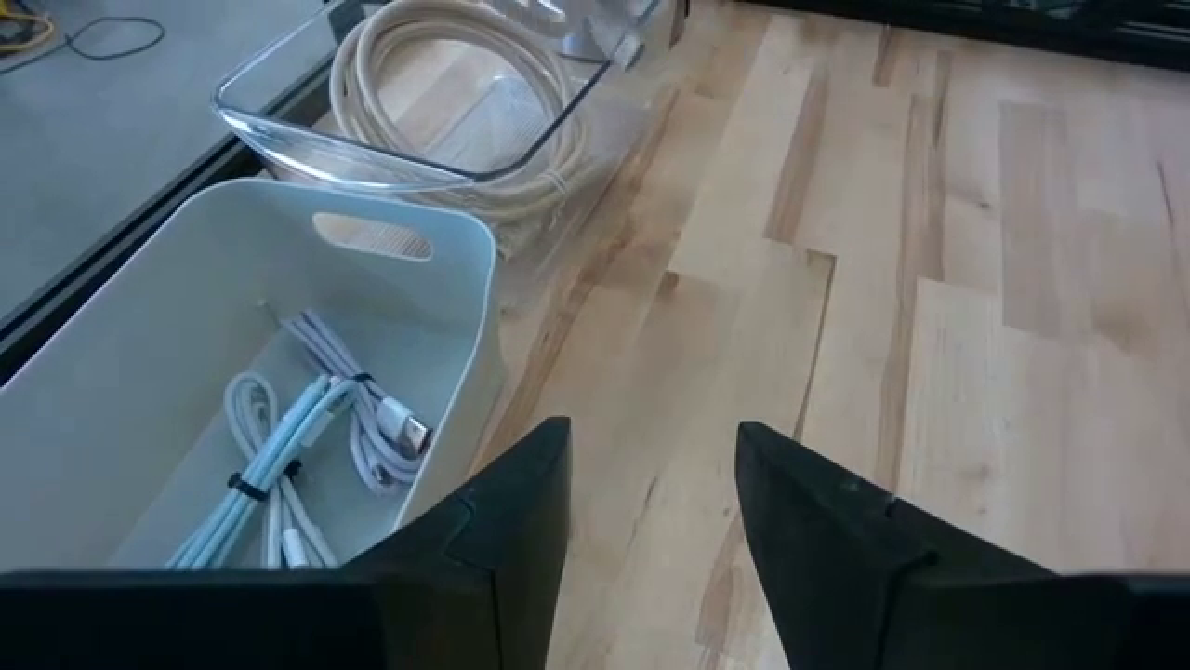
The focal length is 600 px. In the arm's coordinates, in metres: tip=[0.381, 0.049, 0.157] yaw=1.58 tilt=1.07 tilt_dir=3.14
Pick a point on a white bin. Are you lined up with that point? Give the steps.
White bin: pixel (121, 455)
Spot straight below the gripper: (621, 656)
Gap right in the image ≈ -0.199 m
Gap up in the image ≈ 0.064 m
Image right, in the arm's axes = (cos(yaw), sin(yaw)) = (cos(1.58), sin(1.58)) = (-0.009, 1.000)
Image up, in the arm's axes = (-sin(yaw), cos(yaw)) = (-1.000, -0.009)
Move = gap right × image right + gap up × image up = -0.199 × (-0.009, 1.000) + 0.064 × (-1.000, -0.009) = (-0.062, -0.200) m
Goal = tip + move = (0.381, 0.049) + (-0.062, -0.200) = (0.319, -0.151) m
Distance to move = √((-0.062)² + (-0.200)²) = 0.209 m
Lined up (within 0.02 m)? 0.209 ≥ 0.02, so no
